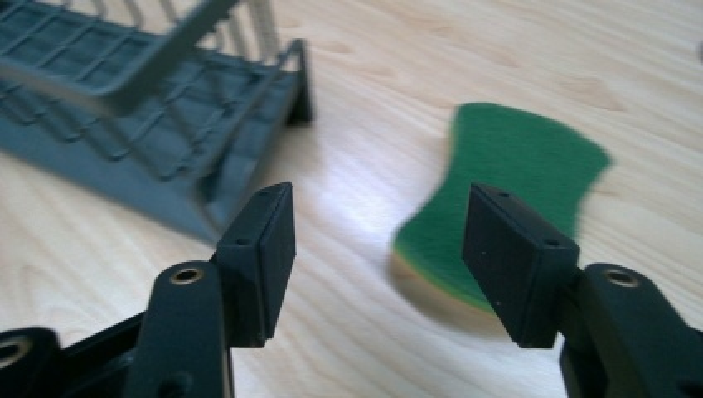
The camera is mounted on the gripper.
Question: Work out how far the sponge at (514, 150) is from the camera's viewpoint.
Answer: 171 mm

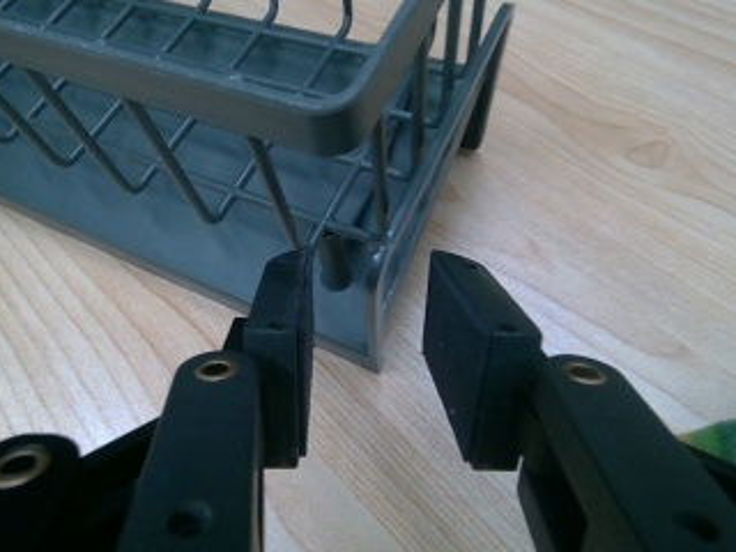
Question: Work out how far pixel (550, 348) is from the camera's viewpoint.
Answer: 154 mm

